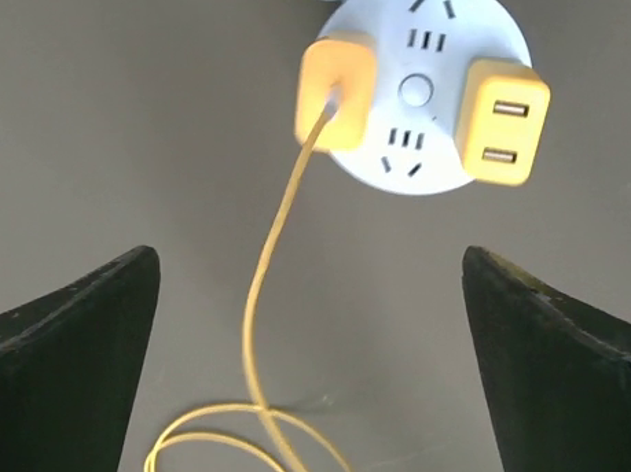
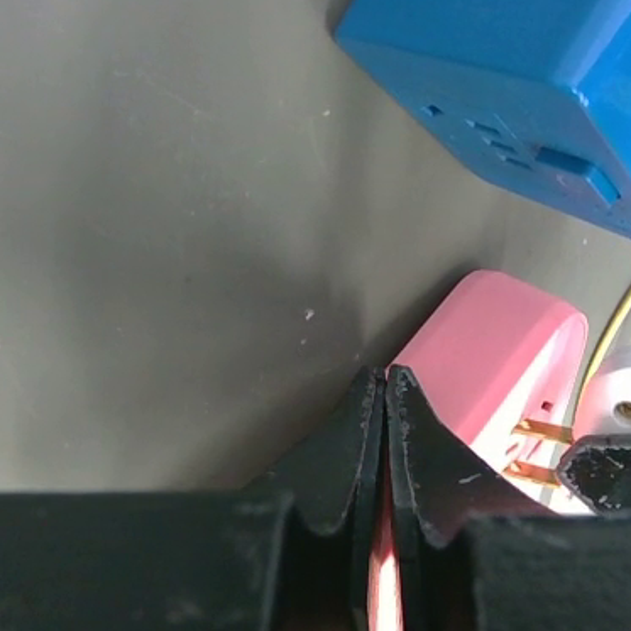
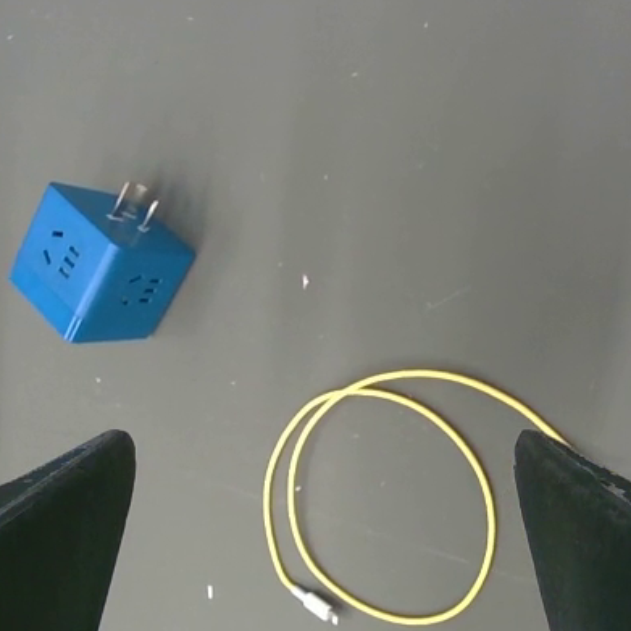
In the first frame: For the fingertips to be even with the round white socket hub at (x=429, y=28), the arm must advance 119 millimeters.
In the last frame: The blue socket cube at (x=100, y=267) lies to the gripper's left.
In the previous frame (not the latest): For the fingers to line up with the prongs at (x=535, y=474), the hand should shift 39 millimeters right.
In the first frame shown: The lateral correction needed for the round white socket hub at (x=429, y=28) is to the right.
